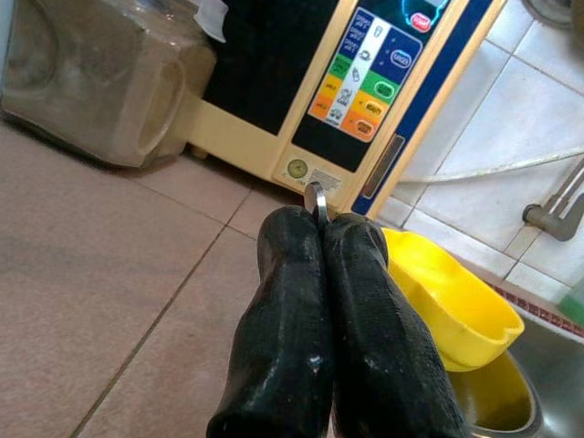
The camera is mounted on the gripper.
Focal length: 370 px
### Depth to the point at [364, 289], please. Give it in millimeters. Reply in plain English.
The photo places the point at [364, 289] at a depth of 66 millimetres.

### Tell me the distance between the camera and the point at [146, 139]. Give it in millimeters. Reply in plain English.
The point at [146, 139] sits 269 millimetres from the camera.

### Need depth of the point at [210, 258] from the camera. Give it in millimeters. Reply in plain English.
The estimated depth of the point at [210, 258] from the camera is 240 millimetres.

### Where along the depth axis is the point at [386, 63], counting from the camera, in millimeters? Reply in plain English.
Seen from the camera, the point at [386, 63] lies at a depth of 330 millimetres.

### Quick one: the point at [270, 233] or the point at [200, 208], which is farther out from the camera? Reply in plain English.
Comparing the point at [200, 208] with the point at [270, 233], the object at greater depth is the point at [200, 208].

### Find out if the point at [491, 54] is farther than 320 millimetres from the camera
Yes

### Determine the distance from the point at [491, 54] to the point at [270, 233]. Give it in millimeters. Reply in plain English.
Measured point to point, the point at [491, 54] and the point at [270, 233] are 522 millimetres apart.

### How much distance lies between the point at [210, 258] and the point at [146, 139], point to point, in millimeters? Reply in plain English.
The real-world distance between the point at [210, 258] and the point at [146, 139] is approximately 104 millimetres.

